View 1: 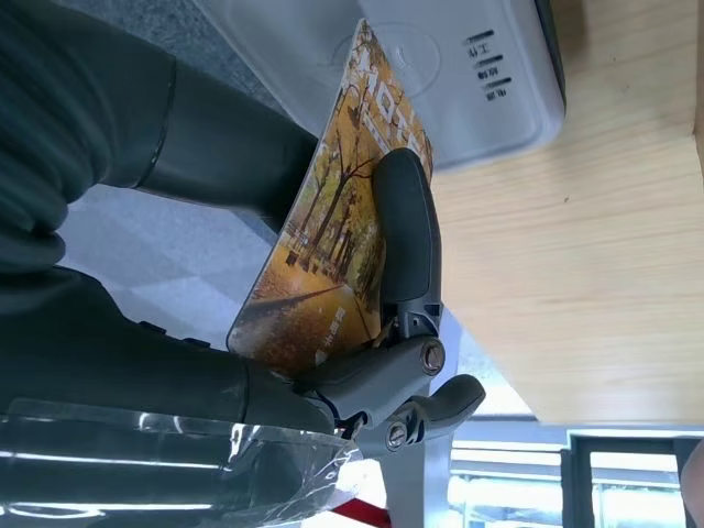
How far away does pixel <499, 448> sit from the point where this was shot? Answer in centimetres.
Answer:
354 cm
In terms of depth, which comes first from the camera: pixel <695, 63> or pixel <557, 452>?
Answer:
Pixel <695, 63>
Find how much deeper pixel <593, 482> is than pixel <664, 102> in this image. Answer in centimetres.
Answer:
312 cm
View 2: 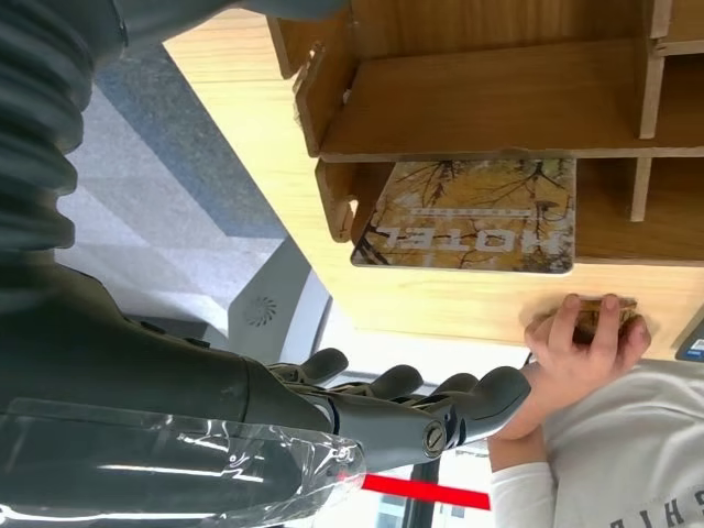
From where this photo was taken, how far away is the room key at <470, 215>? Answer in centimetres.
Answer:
13 cm
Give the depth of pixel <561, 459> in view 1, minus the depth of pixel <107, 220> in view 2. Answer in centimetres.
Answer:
93 cm
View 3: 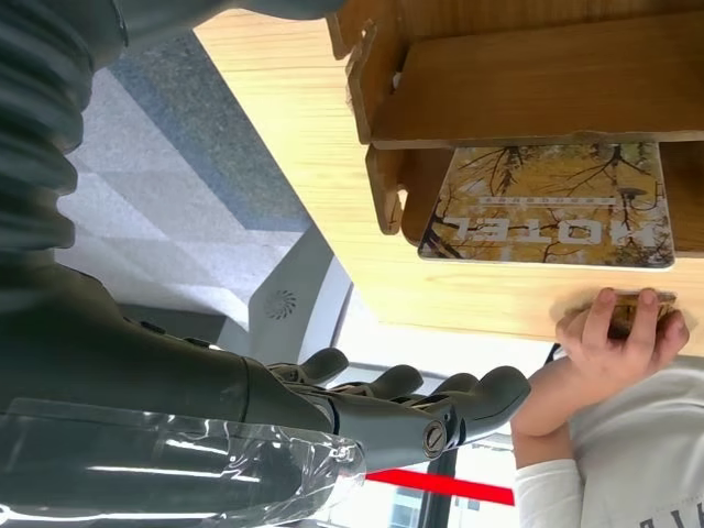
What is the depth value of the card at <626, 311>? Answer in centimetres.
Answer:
45 cm
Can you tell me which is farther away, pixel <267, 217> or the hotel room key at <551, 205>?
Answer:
Pixel <267, 217>
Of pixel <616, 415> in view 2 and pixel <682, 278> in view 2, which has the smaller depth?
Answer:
Pixel <682, 278> in view 2
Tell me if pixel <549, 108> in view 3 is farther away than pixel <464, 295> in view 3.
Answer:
No
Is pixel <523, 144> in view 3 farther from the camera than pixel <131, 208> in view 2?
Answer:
No
